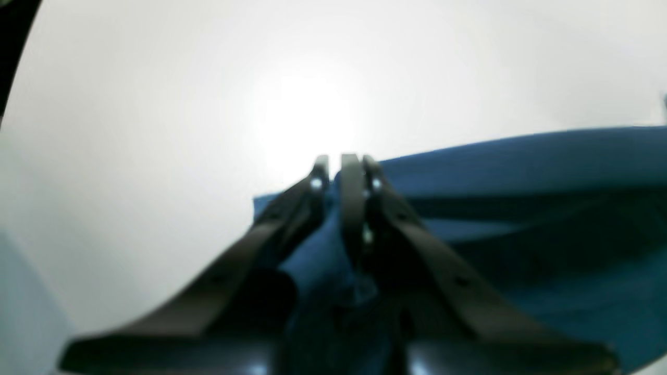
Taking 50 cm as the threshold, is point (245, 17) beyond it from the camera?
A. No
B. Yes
A
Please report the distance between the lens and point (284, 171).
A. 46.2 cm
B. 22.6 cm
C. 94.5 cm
B
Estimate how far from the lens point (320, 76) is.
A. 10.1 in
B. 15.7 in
A
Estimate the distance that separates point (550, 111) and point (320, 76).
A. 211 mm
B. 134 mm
A
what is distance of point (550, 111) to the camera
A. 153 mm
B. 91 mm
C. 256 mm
C
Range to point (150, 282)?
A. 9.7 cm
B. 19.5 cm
B
